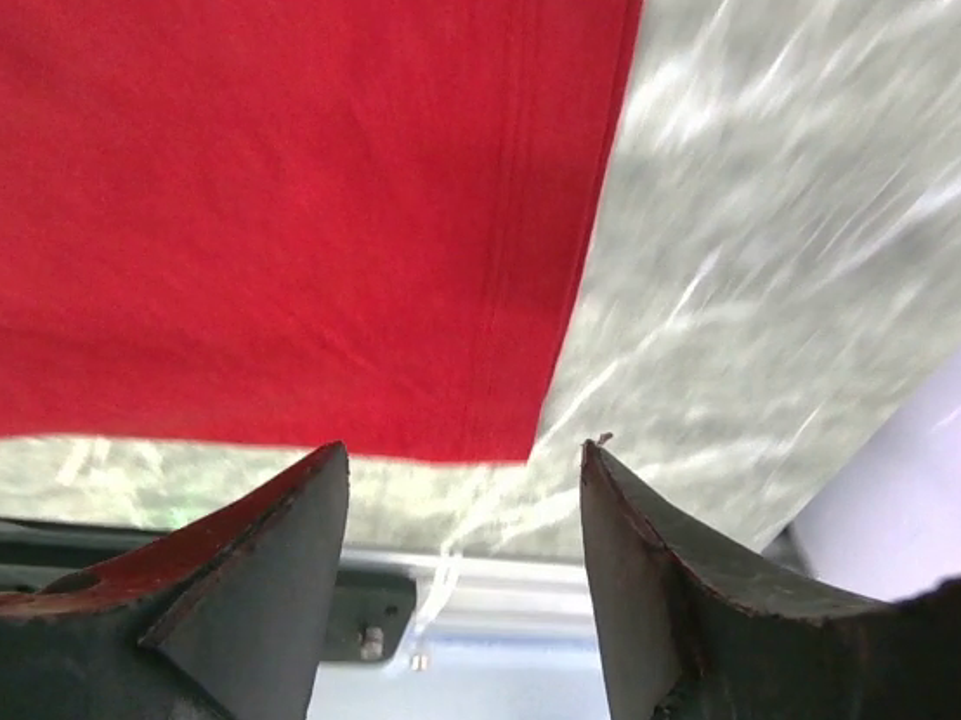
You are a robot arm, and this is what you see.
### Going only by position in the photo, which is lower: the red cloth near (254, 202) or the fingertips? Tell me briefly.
The fingertips are lower in the photo.

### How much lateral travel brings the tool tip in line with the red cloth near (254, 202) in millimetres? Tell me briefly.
52 mm left, roughly.

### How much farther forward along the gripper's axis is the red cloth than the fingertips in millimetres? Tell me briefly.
Close to 58 mm.

